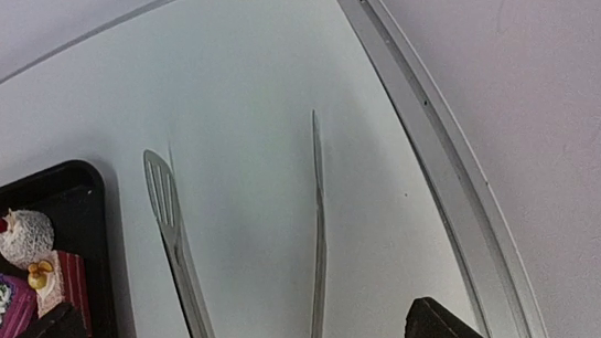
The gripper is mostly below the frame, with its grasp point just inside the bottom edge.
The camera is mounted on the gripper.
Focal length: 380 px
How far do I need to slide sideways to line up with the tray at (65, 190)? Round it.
Left 16 centimeters
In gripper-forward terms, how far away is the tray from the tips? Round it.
20 centimeters
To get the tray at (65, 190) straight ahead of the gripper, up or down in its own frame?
Down
